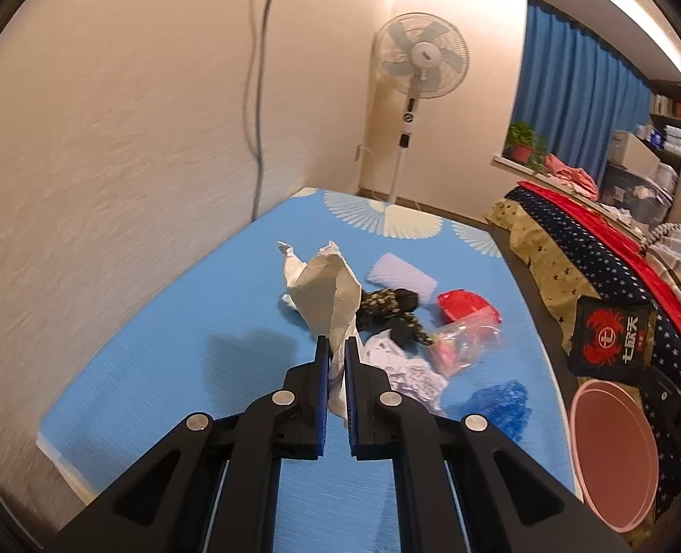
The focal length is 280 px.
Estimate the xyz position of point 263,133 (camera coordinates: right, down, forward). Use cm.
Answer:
(-11.9, -22.3, 38.0)

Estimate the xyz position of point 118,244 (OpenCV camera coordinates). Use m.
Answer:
(-0.197, -0.029, 0.187)

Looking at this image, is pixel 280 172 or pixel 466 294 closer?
pixel 466 294

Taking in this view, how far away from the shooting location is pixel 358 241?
1.522 feet

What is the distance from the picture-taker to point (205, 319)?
25.4cm

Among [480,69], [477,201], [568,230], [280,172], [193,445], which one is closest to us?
[193,445]

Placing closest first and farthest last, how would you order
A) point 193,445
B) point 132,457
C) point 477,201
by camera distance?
1. point 193,445
2. point 132,457
3. point 477,201

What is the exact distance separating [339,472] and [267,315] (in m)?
0.173

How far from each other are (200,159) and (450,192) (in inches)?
59.69

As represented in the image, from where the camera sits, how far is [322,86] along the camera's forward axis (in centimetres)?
54.3

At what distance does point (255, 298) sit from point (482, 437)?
27.4 cm

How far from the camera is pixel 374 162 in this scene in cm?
150.2

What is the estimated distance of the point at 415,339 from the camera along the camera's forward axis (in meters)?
0.269

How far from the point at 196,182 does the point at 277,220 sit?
192 mm

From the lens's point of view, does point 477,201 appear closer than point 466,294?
No

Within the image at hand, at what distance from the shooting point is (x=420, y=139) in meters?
1.371

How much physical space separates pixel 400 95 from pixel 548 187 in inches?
41.92

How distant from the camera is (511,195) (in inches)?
39.03

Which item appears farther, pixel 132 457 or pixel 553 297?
pixel 553 297

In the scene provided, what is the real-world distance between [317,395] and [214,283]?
25.7 centimetres

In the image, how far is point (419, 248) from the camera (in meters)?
0.481

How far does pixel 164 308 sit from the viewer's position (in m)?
0.245

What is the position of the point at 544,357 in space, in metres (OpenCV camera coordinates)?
(0.259, 0.102, 0.271)
